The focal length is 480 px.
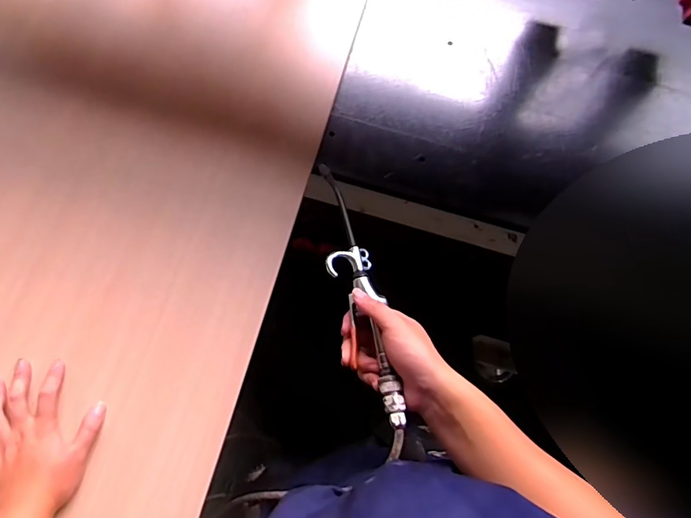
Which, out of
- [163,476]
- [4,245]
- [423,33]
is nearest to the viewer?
[163,476]

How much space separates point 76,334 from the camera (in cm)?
58.1

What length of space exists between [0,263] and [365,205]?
558mm

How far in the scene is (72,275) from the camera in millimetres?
606

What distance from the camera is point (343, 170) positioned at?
73.5 centimetres

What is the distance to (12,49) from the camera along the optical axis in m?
0.693

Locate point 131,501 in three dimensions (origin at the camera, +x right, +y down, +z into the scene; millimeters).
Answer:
(-245, 277, 532)

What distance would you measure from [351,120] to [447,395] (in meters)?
0.465

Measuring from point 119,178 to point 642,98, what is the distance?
86.8 centimetres

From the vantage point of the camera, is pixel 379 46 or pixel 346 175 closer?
pixel 346 175

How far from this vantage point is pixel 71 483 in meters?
0.502

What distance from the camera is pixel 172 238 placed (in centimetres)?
64.2

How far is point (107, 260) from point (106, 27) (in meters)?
0.389

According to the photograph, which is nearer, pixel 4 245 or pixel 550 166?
pixel 4 245

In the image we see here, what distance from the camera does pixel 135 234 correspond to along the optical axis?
63.8 cm

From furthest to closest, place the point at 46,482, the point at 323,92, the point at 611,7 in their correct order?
the point at 611,7 > the point at 323,92 > the point at 46,482

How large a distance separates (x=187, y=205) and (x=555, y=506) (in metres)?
0.542

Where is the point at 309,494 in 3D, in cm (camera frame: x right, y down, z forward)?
(-3.7, 23.3, 47.5)

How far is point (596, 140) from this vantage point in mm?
824

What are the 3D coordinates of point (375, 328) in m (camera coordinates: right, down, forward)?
(0.031, 0.074, 0.519)

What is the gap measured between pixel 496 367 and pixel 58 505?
128.5 cm

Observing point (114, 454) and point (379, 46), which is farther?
point (379, 46)

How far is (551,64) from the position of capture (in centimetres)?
88.6
